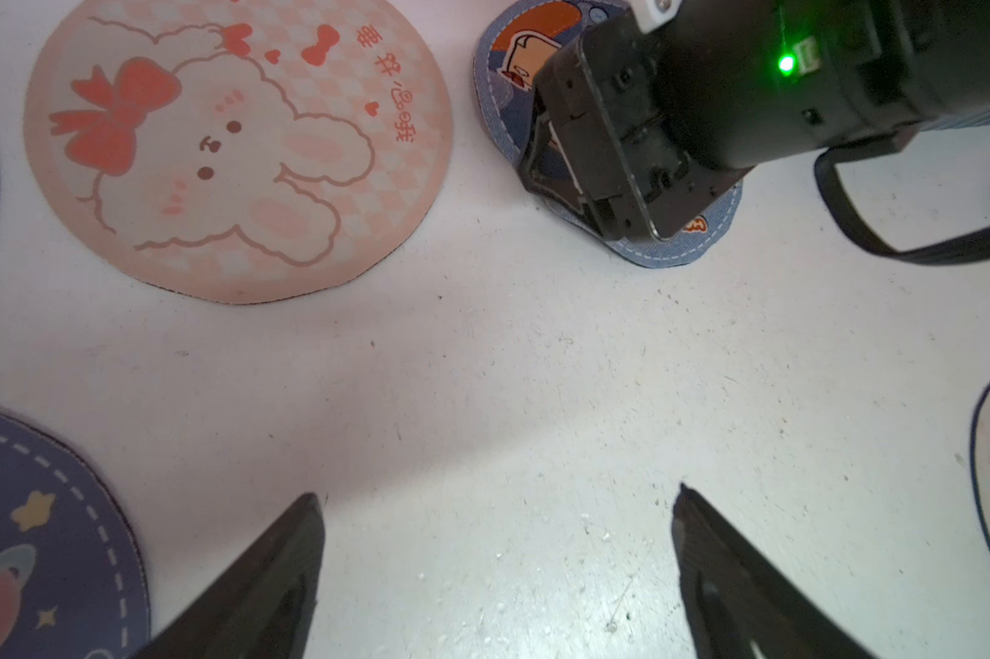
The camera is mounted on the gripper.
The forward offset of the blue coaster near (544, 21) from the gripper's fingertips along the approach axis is 24 cm.
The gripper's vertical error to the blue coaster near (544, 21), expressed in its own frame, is 10 cm up.
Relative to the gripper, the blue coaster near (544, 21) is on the right.
